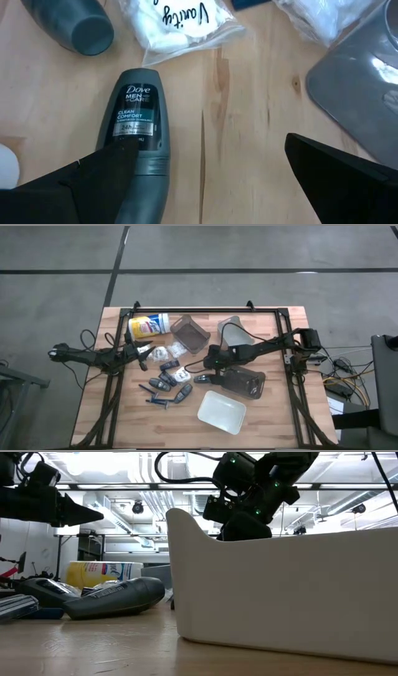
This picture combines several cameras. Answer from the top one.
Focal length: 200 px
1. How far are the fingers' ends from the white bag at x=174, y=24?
0.102 m away.
